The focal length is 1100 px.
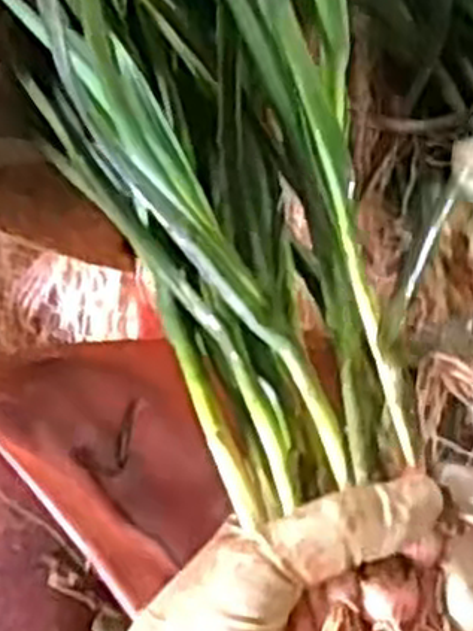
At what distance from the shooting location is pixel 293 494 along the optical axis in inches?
13.09

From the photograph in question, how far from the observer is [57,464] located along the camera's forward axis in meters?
0.38

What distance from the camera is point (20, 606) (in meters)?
0.38

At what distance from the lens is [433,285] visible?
0.44 m

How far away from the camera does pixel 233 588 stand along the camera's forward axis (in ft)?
1.01

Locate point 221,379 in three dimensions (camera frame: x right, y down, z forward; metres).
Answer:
(-0.004, 0.021, 0.359)

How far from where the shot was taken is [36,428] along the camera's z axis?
0.39 meters

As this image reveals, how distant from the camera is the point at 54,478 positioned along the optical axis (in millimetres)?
378

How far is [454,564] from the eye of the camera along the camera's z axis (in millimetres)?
315

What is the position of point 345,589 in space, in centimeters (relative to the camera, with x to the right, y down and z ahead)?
(3.1, 7.9, 31.4)

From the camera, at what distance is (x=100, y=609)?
376 mm

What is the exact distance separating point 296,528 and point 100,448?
0.357 ft

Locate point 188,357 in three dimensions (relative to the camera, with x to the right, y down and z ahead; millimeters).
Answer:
(-15, 14, 366)
